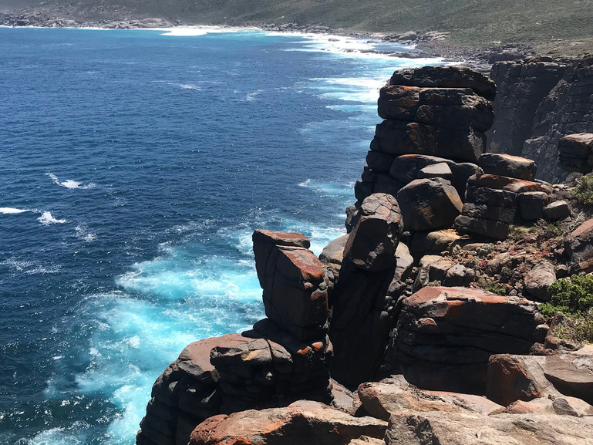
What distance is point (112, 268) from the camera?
4845cm

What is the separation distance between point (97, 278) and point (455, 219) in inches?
1201

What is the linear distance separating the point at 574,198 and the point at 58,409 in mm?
30713

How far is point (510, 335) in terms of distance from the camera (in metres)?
19.8

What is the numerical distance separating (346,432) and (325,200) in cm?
4903

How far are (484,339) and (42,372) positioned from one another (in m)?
28.6

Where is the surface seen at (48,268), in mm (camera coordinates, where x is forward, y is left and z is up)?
(47572, 21155, -3905)

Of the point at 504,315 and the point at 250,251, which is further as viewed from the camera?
the point at 250,251

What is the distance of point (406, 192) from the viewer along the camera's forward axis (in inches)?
1168

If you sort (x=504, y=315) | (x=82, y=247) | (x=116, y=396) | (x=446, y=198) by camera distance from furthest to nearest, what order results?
(x=82, y=247) > (x=116, y=396) > (x=446, y=198) > (x=504, y=315)

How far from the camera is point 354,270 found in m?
24.5

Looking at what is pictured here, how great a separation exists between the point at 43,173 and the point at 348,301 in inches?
2185

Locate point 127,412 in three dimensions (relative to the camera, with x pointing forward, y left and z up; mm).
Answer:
(33496, 9997, -11218)

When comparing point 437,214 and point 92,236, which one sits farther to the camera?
point 92,236

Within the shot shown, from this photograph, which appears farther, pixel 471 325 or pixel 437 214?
pixel 437 214

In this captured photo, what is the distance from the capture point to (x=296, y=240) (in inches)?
960

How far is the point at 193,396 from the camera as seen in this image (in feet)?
72.0

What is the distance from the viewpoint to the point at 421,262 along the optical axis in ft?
88.0

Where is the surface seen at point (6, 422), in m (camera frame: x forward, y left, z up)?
(32.33, 16.79, -11.58)

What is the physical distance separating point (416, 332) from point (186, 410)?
9.29 metres

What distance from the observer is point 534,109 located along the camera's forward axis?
68.1m

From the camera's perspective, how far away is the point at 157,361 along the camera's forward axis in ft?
124

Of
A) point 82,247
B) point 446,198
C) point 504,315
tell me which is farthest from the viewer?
point 82,247
